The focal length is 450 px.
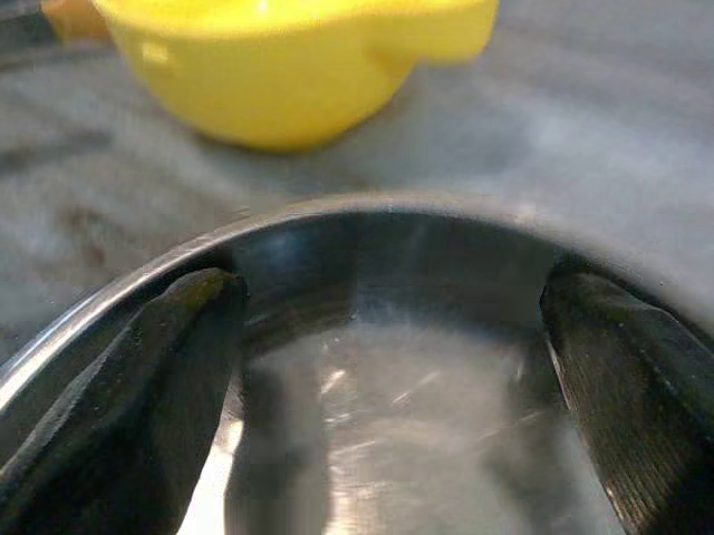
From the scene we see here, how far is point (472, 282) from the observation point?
10.6cm

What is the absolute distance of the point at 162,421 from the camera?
63 mm

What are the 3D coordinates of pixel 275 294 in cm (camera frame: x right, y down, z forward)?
(-2.0, 0.8, 11.1)

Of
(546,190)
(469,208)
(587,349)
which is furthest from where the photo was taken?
(546,190)

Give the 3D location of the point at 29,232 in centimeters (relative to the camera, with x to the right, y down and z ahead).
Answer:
(-9.5, -0.8, 13.2)

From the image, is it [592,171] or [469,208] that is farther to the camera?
[592,171]

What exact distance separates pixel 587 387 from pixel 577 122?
0.101m

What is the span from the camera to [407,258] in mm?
108

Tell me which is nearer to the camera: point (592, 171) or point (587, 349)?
point (587, 349)

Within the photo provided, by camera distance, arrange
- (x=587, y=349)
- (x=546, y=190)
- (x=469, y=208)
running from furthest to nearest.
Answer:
(x=546, y=190)
(x=469, y=208)
(x=587, y=349)

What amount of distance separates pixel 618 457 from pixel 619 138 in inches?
4.26

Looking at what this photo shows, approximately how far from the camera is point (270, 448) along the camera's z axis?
98 millimetres

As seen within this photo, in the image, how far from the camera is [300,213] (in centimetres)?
10.0

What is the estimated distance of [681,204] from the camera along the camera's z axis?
0.122 meters

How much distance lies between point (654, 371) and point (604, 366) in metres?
0.012

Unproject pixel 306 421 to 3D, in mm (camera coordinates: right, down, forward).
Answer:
(-11, 36, 102)

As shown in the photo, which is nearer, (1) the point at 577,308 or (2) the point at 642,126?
(1) the point at 577,308

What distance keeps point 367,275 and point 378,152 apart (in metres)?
0.052

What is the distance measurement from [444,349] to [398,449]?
25 millimetres

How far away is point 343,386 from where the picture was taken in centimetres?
10.6

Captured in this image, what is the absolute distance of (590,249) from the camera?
98 mm

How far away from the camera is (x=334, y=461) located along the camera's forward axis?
9.6 centimetres

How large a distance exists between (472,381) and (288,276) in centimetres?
4.9
